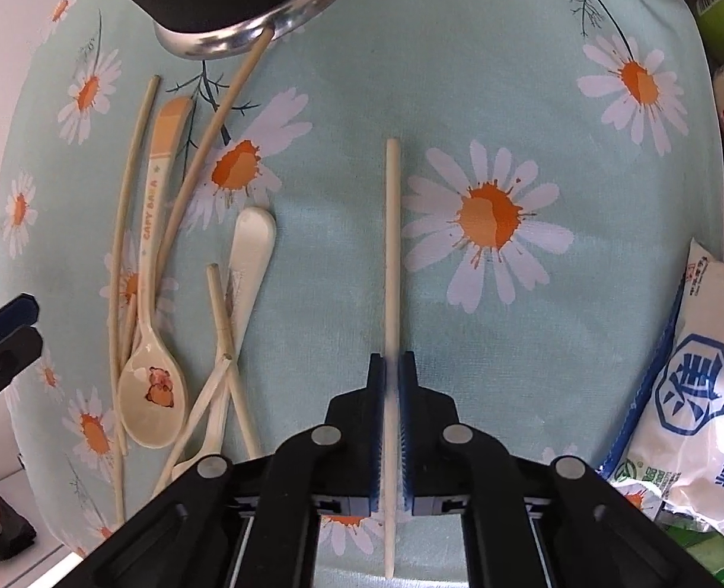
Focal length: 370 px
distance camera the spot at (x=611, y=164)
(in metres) around 0.111 m
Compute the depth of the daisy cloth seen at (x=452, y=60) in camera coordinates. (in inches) around 4.6 in
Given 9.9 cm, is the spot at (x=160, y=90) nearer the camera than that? no
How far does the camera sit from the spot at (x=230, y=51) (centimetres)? around 13.1 cm
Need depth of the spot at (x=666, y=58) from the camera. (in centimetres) around 9.7 cm
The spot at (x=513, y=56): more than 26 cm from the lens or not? no
